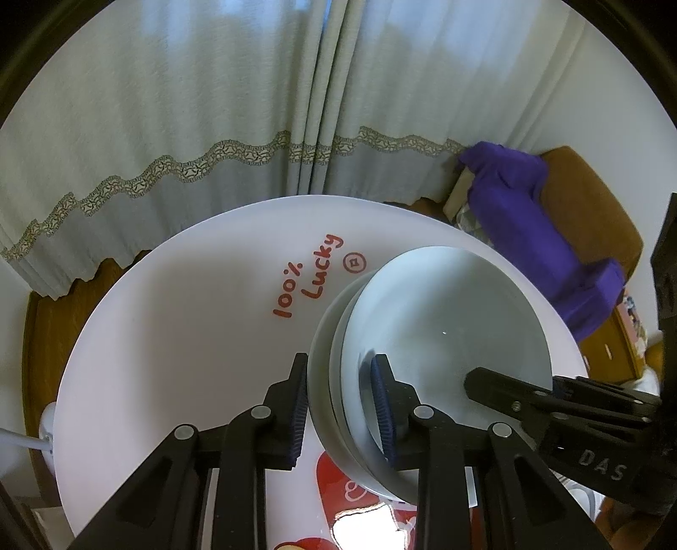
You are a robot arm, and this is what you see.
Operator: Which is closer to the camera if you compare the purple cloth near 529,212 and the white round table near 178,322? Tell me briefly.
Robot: The white round table is closer.
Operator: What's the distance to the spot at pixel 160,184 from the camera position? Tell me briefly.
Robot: About 64.6 cm from the camera.
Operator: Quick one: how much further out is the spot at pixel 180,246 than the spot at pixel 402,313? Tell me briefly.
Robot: 7.5 cm farther.
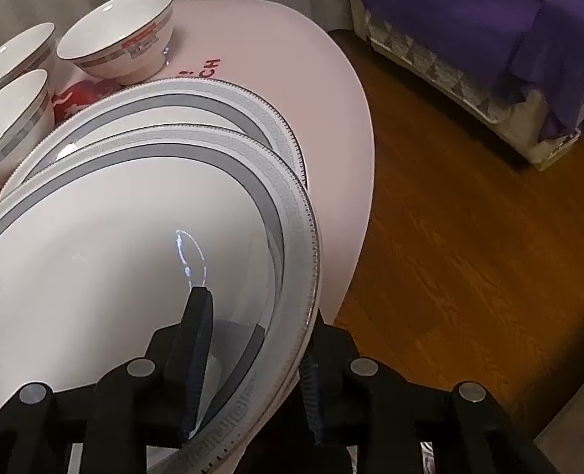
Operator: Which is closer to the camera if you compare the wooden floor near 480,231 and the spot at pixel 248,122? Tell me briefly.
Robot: The spot at pixel 248,122 is closer.
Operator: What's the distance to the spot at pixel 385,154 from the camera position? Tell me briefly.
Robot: About 108.8 cm from the camera.
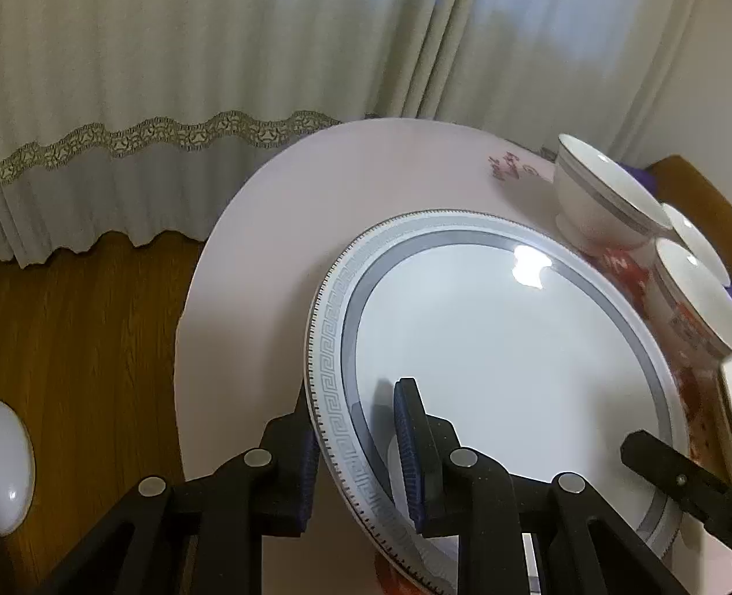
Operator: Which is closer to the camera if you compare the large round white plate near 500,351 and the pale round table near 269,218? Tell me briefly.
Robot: The large round white plate is closer.
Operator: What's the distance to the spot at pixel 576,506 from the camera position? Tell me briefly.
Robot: About 6.0 cm from the camera.
